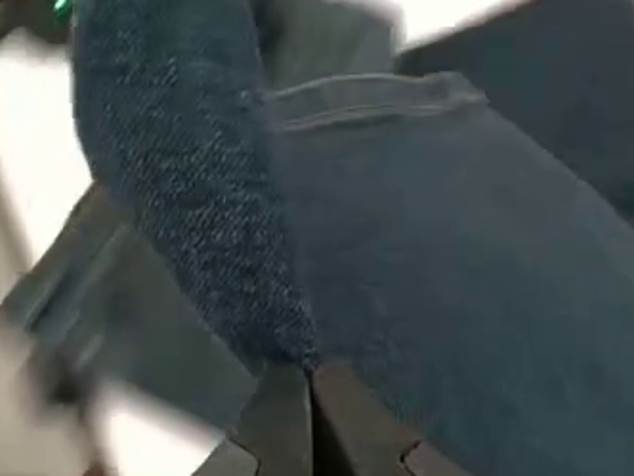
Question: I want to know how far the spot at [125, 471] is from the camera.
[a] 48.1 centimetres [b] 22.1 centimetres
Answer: [a]

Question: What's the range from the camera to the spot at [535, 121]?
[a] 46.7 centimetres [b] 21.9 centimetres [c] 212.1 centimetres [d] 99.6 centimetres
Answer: [a]

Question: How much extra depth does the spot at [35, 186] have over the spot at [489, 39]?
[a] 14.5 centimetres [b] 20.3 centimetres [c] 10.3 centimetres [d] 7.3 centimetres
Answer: [c]

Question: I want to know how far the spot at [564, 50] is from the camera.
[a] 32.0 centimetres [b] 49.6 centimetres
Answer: [b]

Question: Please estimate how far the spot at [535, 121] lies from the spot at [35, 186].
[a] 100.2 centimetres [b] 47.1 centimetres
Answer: [b]

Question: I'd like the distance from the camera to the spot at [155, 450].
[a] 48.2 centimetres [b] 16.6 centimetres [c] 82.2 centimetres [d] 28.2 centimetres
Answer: [a]

